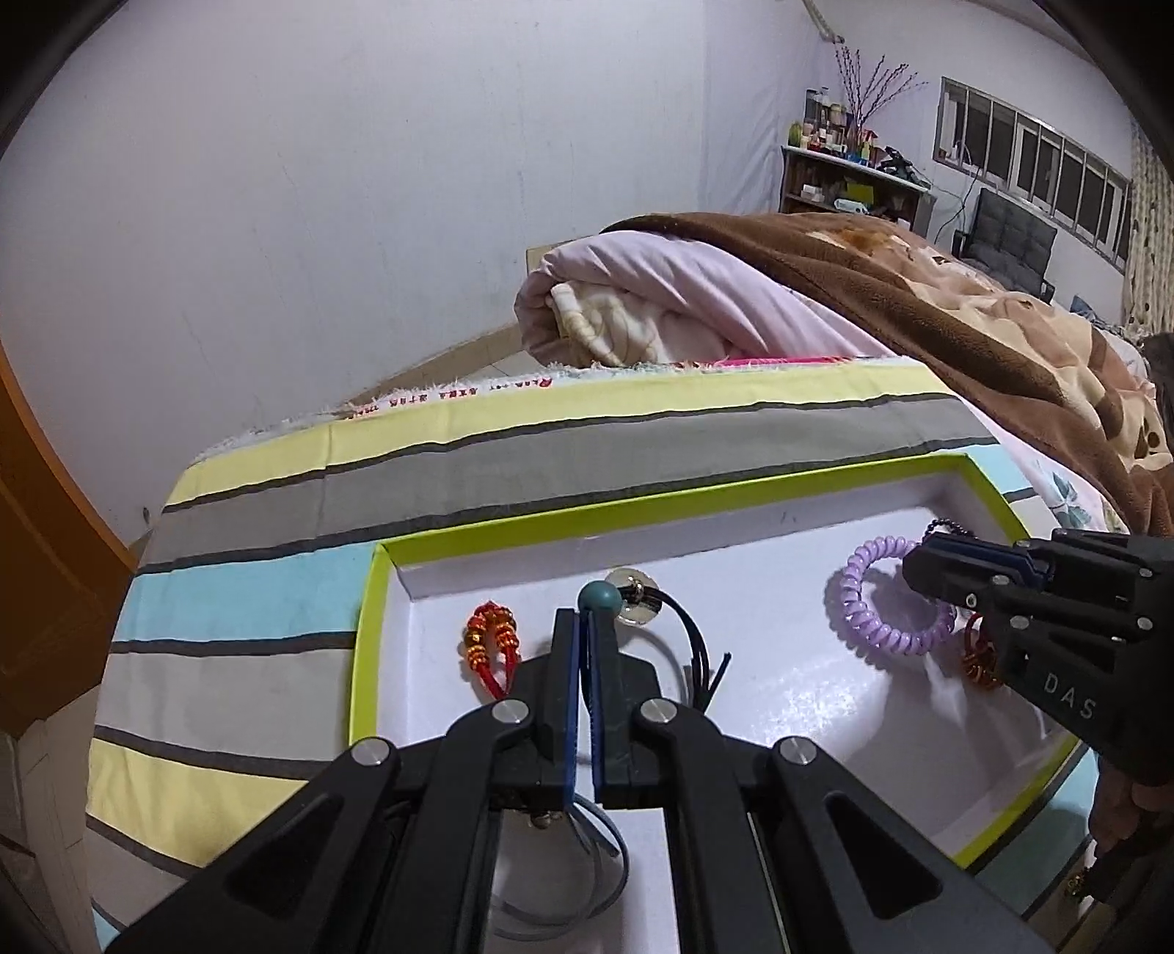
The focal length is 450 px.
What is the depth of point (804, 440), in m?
0.22
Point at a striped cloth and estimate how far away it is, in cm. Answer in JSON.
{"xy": [226, 687], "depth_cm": 13.1}
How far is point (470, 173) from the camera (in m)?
0.86
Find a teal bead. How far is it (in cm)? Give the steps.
Location: (596, 594)
Edges: (579, 593), (622, 599)
Size in the image = √((622 - 579)² + (599 - 593)²) = 43 px
Real size ≈ 1.3 cm
Depth = focal length × real size / size in the image = 450 × 1.3 / 43 = 13.6 cm
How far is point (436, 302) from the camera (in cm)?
103.8
